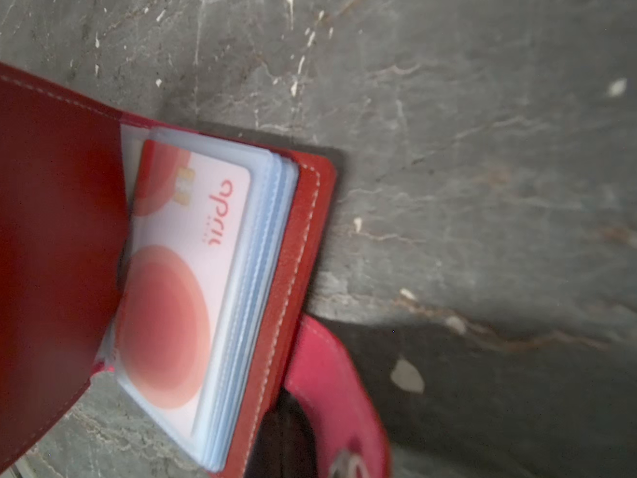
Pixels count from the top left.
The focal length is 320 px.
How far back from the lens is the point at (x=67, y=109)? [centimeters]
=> 9.0
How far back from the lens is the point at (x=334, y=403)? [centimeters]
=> 8.2
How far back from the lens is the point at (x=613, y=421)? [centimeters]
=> 6.5
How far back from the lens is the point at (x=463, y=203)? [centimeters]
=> 7.7
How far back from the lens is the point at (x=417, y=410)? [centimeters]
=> 8.1
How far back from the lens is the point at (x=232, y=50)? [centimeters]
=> 11.0
